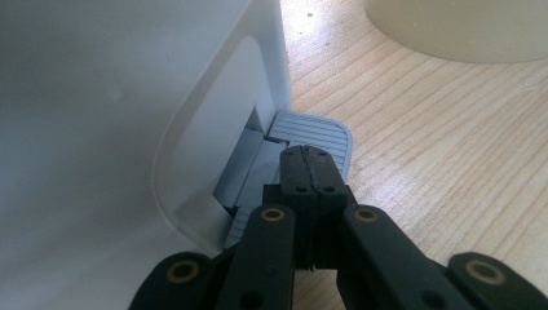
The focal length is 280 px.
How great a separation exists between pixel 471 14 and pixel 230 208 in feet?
0.458

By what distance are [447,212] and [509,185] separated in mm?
28

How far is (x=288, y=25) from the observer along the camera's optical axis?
7.40 inches

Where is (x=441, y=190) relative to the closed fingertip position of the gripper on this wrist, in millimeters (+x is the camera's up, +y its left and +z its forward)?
(-7, -60, 3)

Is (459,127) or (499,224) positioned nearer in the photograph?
(499,224)

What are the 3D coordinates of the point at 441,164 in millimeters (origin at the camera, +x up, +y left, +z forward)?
(-4, -73, 123)

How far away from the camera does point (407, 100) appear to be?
0.142 metres

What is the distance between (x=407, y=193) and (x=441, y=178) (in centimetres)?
1.6

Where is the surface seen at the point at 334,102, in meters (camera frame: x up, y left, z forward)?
(0.028, -0.032, 0.149)

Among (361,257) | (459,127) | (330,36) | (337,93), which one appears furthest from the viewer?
(330,36)

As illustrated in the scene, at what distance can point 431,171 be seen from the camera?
0.122 metres

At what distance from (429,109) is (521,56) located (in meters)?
0.054

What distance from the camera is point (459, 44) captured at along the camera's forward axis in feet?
0.468

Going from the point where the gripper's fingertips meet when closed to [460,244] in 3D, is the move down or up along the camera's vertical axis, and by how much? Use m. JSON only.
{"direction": "down", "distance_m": 0.027}

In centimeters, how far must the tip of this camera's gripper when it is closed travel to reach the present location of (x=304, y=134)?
2.0

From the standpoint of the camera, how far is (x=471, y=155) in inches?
4.81

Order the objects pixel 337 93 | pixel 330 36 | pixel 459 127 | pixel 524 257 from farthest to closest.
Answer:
1. pixel 330 36
2. pixel 337 93
3. pixel 459 127
4. pixel 524 257

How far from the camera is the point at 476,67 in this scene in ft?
0.475

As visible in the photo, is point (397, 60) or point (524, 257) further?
point (397, 60)

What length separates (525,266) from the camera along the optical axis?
0.098 metres

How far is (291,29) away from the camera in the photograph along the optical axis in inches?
7.30

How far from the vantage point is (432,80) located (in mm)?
146

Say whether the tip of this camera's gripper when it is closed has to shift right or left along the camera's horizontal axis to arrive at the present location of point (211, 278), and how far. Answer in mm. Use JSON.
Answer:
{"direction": "left", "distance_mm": 22}

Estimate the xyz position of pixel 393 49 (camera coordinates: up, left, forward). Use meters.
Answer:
(0.061, -0.069, 0.161)

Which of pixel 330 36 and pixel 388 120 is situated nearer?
pixel 388 120

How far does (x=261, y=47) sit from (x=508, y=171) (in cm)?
11.3

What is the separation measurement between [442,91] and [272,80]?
89 millimetres
